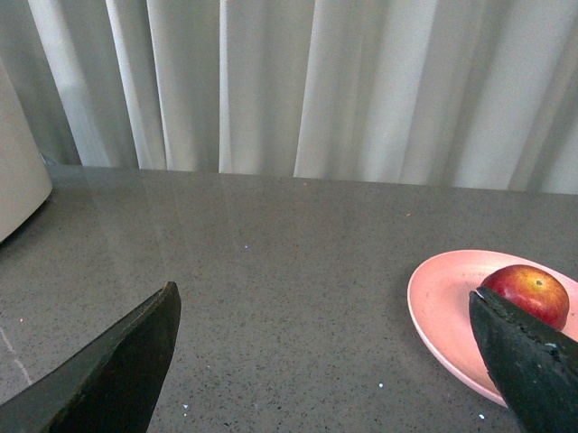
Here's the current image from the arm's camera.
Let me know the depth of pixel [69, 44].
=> 24.8 in.
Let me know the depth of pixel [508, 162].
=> 26.3 in.
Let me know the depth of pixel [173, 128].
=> 27.7 in.
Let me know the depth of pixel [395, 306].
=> 16.8 in.
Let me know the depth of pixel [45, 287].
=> 18.2 in.
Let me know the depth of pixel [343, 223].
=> 23.2 in.
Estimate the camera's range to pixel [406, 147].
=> 26.6 in.
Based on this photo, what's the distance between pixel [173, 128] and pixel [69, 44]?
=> 8.7 in.
